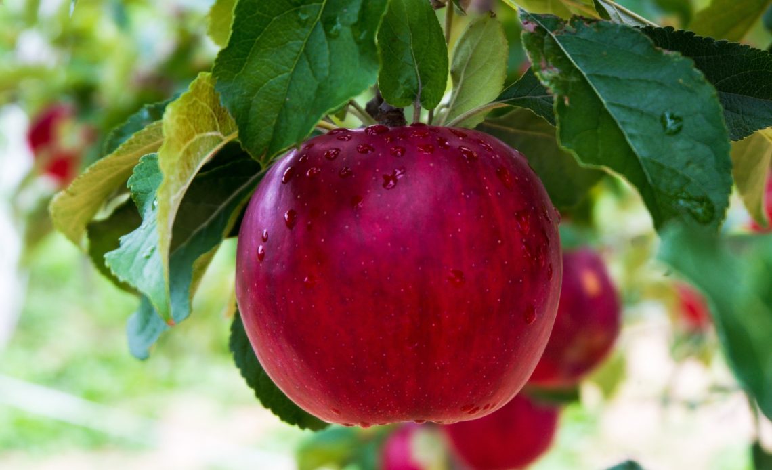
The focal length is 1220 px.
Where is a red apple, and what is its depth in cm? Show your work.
Pixel: (398, 273)
Opposite edges: (236, 292), (558, 257)
Apparent span = sqrt((558 - 236)^2 + (292 - 257)^2) = 324 px
Real span ≈ 8.1 cm
Depth = focal length * real span / apparent span = 1220 * 8.1 / 324 = 30.5 cm
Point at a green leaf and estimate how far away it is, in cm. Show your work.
Pixel: (185, 161)
Opposite edges: (153, 305), (206, 73)
Apparent span = sqrt((206 - 153)^2 + (305 - 73)^2) = 238 px
Real span ≈ 5.7 cm
Depth = focal length * real span / apparent span = 1220 * 5.7 / 238 = 29.2 cm
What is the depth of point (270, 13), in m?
0.296
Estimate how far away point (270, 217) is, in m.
0.311
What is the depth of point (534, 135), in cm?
39.4
